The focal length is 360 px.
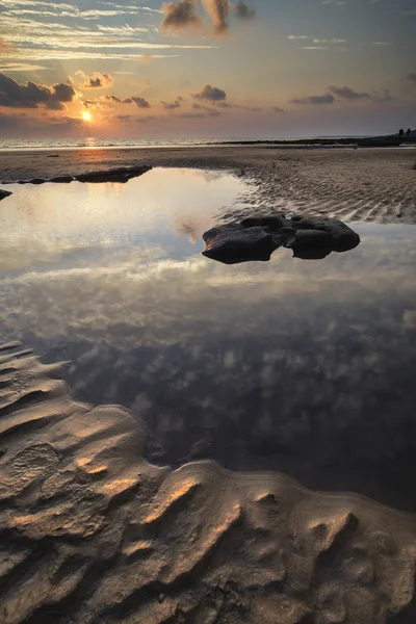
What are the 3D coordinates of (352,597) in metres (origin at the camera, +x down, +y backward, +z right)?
(1.43, -1.81, 0.72)

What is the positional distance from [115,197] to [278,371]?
13.7m

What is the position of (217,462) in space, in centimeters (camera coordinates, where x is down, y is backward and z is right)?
(111, -266, 7)

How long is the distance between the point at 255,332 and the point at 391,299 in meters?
2.29

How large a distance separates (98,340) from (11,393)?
116cm

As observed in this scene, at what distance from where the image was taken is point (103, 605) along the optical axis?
70.1 inches

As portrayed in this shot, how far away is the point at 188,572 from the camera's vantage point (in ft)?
6.27

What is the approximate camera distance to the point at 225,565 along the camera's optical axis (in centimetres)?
195

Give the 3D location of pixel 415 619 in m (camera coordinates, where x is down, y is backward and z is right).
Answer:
(1.47, -1.72, 0.99)

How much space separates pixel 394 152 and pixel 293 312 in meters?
39.6

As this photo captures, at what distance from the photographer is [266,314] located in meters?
4.82

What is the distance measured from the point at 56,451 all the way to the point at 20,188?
760 inches

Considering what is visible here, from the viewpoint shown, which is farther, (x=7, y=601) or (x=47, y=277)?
(x=47, y=277)

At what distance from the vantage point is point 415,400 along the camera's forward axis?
3.22 meters

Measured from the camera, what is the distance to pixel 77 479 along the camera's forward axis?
2480 mm

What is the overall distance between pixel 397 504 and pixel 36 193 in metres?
18.0

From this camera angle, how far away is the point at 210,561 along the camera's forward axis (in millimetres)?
1972

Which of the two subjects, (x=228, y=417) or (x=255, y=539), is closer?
(x=255, y=539)

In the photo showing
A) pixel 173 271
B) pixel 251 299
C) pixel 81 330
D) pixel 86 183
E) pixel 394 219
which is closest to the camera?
pixel 81 330

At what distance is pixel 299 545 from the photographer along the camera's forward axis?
2.07 metres

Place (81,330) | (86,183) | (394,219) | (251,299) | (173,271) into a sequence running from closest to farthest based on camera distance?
(81,330), (251,299), (173,271), (394,219), (86,183)

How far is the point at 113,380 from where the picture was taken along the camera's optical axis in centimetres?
357
